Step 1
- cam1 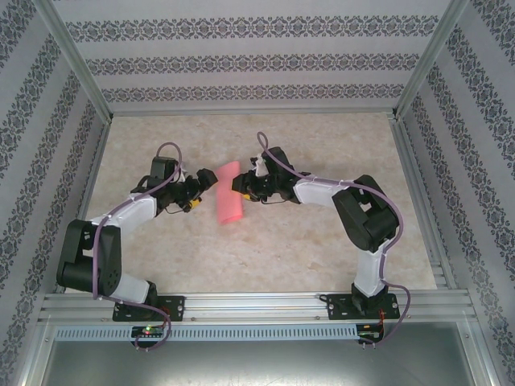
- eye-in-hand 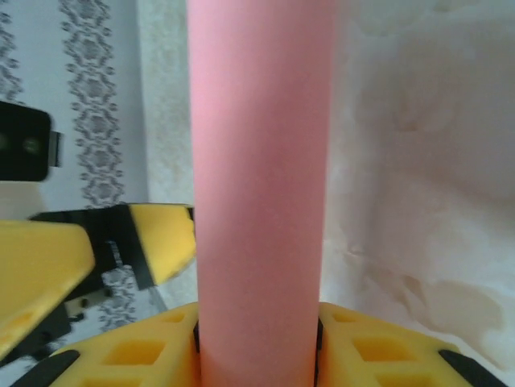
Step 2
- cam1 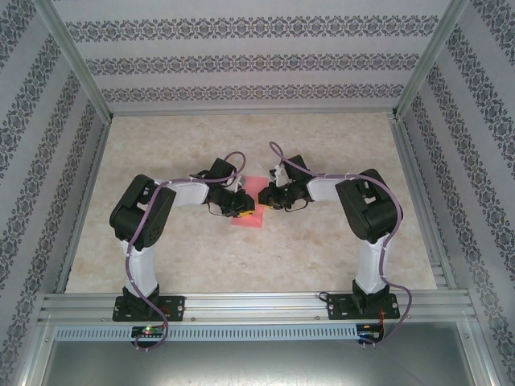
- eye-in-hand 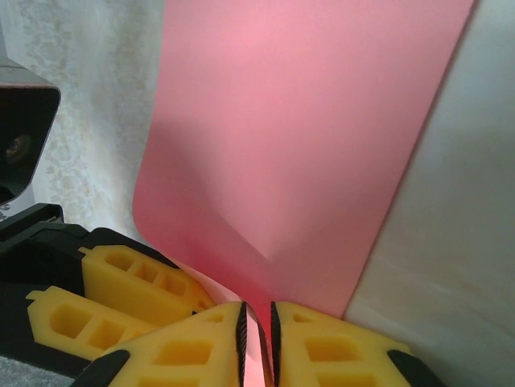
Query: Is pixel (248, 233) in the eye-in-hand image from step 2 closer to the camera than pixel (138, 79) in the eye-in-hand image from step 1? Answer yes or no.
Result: Yes
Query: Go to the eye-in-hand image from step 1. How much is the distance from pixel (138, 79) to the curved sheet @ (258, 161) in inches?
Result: Approx. 22.8 inches
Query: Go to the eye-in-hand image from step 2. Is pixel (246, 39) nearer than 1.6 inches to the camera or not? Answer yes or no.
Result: No
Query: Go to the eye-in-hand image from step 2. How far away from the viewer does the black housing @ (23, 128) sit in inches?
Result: Approx. 3.7 inches
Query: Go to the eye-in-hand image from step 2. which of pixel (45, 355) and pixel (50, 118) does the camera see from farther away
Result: Pixel (50, 118)
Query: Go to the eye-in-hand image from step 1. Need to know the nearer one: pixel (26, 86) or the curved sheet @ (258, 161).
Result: The curved sheet @ (258, 161)
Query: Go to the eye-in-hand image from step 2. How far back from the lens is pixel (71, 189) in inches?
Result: Approx. 11.8 inches
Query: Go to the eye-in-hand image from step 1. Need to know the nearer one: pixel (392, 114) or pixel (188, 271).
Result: Pixel (392, 114)
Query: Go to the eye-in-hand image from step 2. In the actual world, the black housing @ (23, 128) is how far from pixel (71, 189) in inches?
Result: Approx. 9.2 inches
